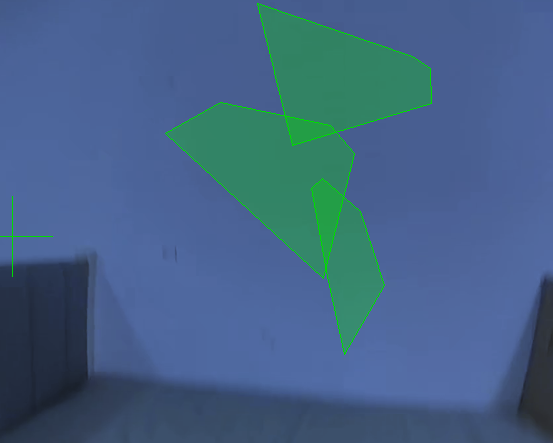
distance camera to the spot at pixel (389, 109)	116.6cm
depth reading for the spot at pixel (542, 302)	105.9cm
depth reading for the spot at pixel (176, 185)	117.7cm
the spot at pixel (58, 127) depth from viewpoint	123.9cm
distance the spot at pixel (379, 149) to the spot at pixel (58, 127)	110.7cm
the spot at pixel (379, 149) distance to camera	115.3cm
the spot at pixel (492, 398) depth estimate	102.8cm
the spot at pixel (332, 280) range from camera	111.2cm
